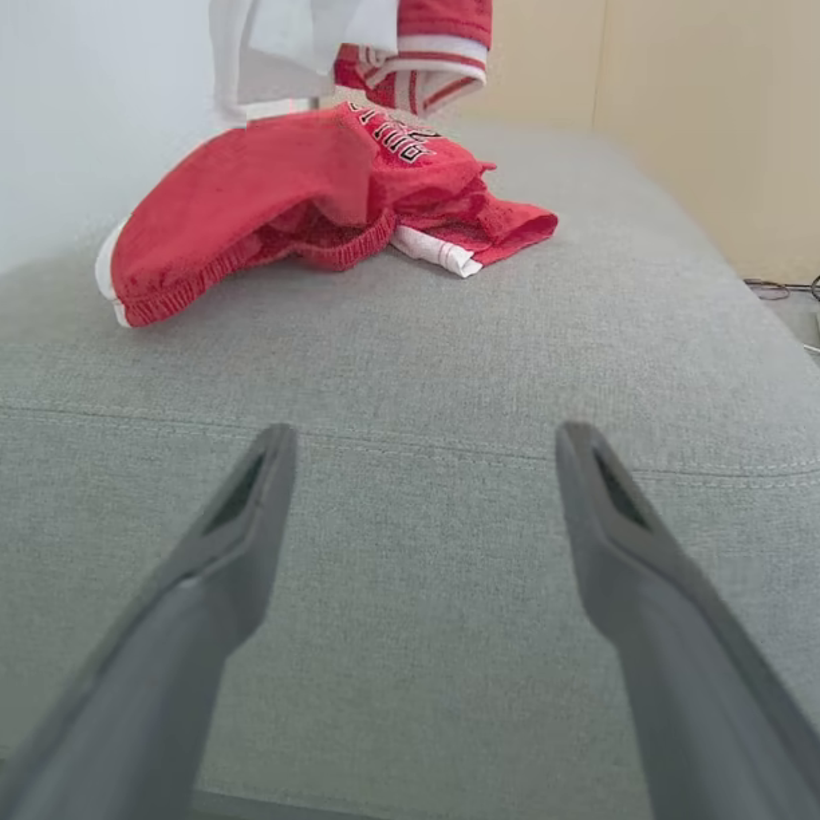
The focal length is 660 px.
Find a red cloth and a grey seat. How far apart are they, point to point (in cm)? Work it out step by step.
Red cloth: pixel (302, 186), depth ≈ 30.1 cm
Grey seat: pixel (46, 432), depth ≈ 29.4 cm
Offset in the image plane ≈ 16.1 cm
Depth offset = 30.1 − 29.4 = 0.7 cm
Total distance = √(offset in the image plane² + depth offset²) = √(16.1² + 0.7²) = 16.1 cm
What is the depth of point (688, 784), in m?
0.065
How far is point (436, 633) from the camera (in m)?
0.280
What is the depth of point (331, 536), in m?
0.280
